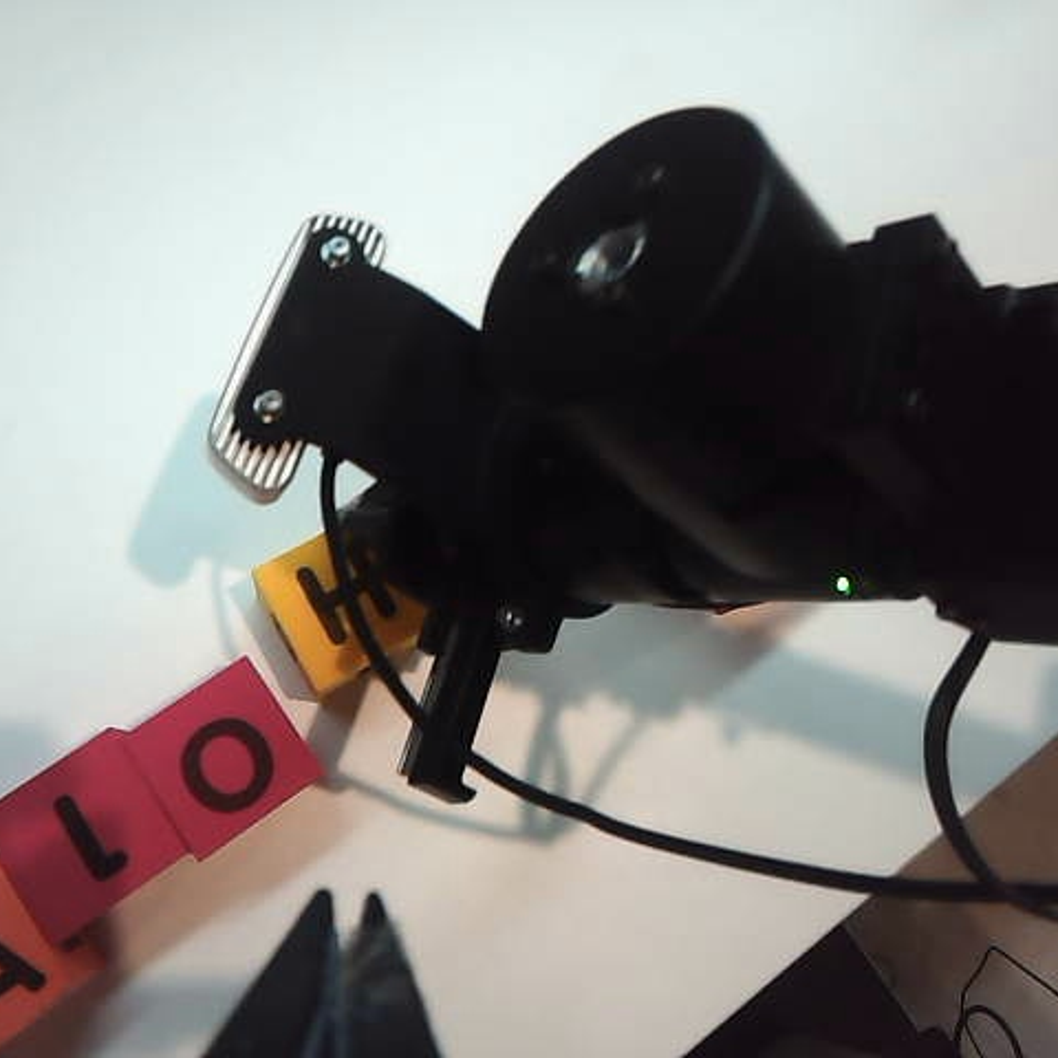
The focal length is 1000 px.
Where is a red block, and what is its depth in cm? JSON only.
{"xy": [82, 832], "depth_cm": 33.7}
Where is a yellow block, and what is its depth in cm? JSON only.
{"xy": [298, 589], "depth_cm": 37.1}
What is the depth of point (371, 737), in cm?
40.3
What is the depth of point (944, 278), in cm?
18.1
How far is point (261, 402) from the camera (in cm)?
25.2
